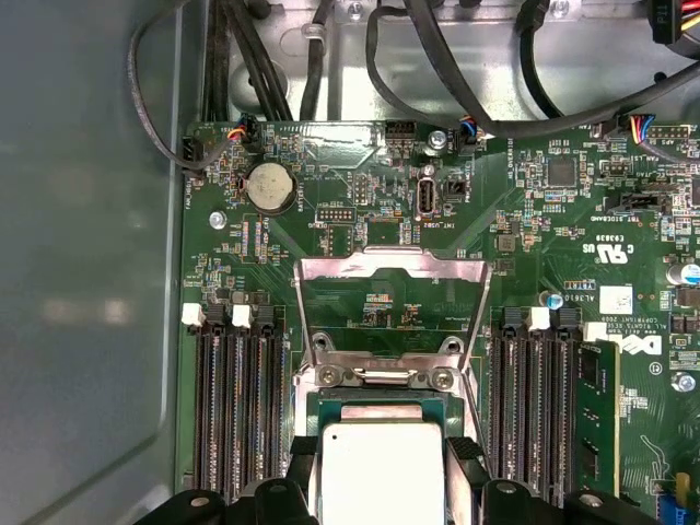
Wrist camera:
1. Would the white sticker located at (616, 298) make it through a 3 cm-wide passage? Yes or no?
yes
